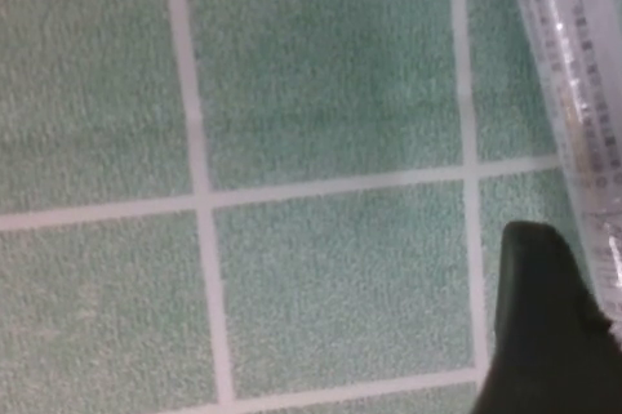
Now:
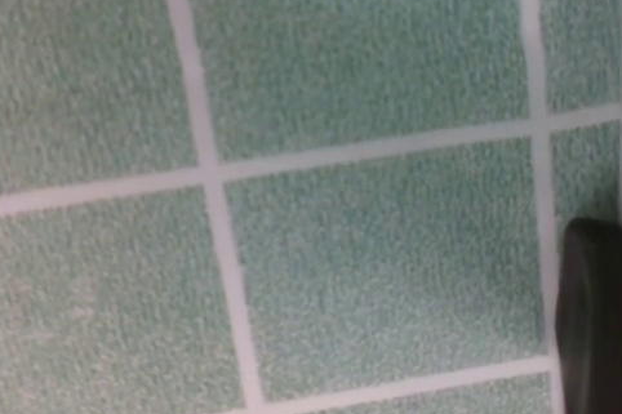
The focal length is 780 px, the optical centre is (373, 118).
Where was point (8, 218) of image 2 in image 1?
[32, 231]
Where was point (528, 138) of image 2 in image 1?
[461, 181]
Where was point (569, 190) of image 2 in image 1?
[493, 225]
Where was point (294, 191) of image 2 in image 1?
[270, 218]
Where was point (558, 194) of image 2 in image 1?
[484, 229]
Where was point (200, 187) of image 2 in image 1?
[193, 211]
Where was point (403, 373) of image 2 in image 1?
[353, 378]
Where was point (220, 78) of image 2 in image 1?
[215, 123]
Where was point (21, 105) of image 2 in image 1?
[53, 139]
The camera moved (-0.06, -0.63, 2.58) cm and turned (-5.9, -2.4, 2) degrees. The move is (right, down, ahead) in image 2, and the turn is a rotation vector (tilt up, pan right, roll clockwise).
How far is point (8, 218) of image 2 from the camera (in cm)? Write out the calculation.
In image 1: (32, 231)
Lens distortion: small
Without the rotation = (32, 231) rotated by (5.9, 2.4, -2) degrees = (76, 160)
Disparity in x = 76 − 8 = 68 px
Pixels from centre = 76 − 373 = -297 px
Depth = (focal length × move right − pixels from centre × move ahead) ÷ disparity = (780 × (-0.06) − (-297) × 2.58) ÷ 68 = (-46.8 − (-766.26)) ÷ 68 = 719.46 ÷ 68 = 10.6 cm
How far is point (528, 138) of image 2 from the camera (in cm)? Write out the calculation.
In image 1: (461, 181)
Lens distortion: small
Without the rotation = (461, 181) rotated by (5.9, 2.4, -2) degrees = (495, 97)
Disparity in y = 97 − 138 = -41 px
Pixels from centre = 97 − 118 = -21 px
Depth = (focal length × move down − pixels from centre × move ahead) ÷ disparity = (780 × (-0.63) − (-21) × 2.58) ÷ (-41) = (-491.4 − (-54.18)) ÷ (-41) = -437.22 ÷ (-41) = 10.7 cm
